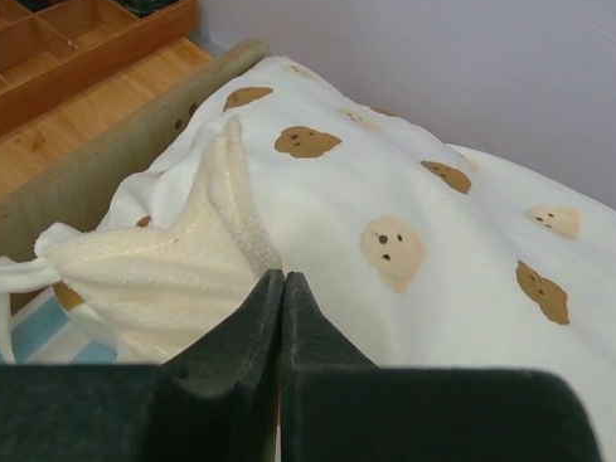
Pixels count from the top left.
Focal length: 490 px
(1) Range to the quilt at 474,286?
Solution: The depth is 234mm.
(2) Range to point 407,28?
Solution: The depth is 462mm.
(3) Range to point 246,68?
Solution: The depth is 421mm.
(4) Range to point 567,288?
Solution: The depth is 248mm.
(5) Range to point 276,112?
Solution: The depth is 296mm.
(6) Range to point 465,360?
Solution: The depth is 215mm.
(7) Which of these two is further from the camera: point 539,178, point 446,92?
Solution: Probably point 446,92.
